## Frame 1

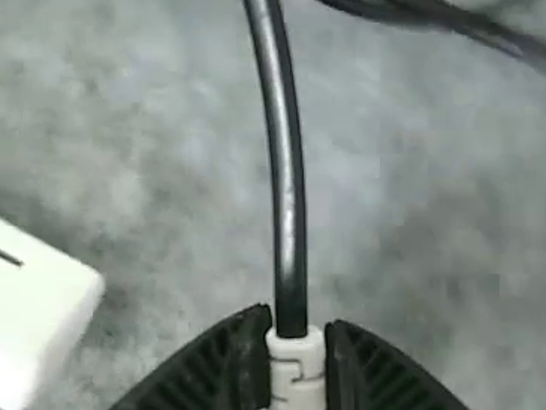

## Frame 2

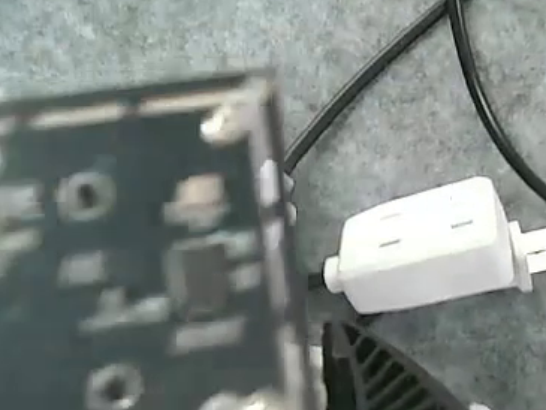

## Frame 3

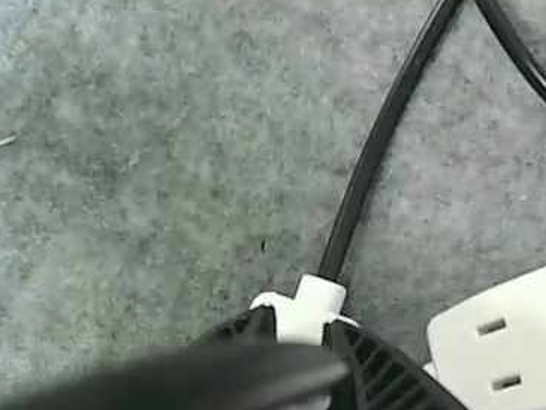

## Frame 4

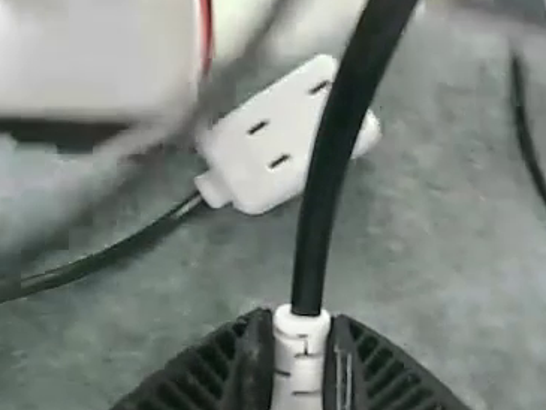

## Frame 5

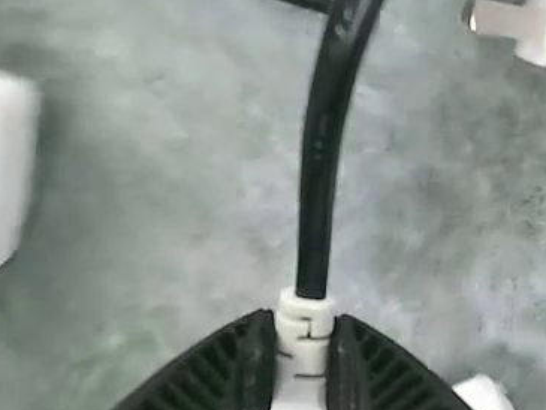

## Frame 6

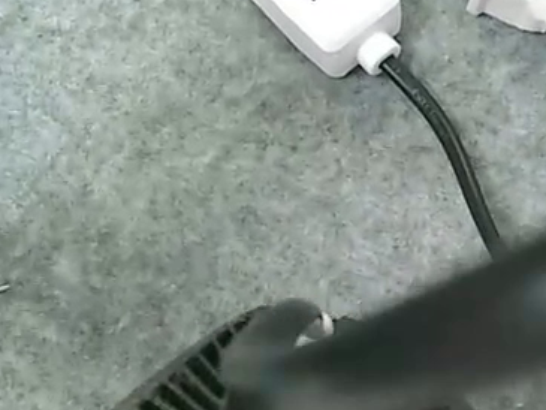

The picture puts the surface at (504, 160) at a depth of 20.7 cm.
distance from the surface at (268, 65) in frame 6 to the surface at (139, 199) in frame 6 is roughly 6.6 cm
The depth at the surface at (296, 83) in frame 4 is 22.6 cm.
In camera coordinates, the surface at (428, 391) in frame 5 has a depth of 10.5 cm.
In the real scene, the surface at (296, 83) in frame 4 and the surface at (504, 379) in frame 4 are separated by 12.4 cm, point to point.
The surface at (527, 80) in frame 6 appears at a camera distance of 21.7 cm.
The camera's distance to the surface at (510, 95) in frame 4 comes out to 25.4 cm.
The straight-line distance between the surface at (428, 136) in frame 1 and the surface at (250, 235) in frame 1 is 5.2 cm.
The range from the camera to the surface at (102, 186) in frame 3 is 22.2 cm.
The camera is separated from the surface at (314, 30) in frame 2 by 25.6 cm.
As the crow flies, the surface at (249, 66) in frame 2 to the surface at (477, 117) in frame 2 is 8.6 cm.
